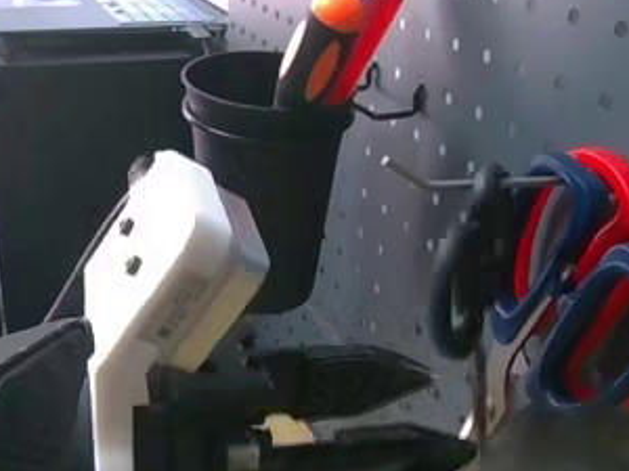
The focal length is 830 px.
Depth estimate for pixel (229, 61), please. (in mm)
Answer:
416 mm
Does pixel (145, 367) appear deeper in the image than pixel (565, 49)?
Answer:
no
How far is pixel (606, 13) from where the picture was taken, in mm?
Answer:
275 mm
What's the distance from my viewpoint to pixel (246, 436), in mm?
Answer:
240 mm
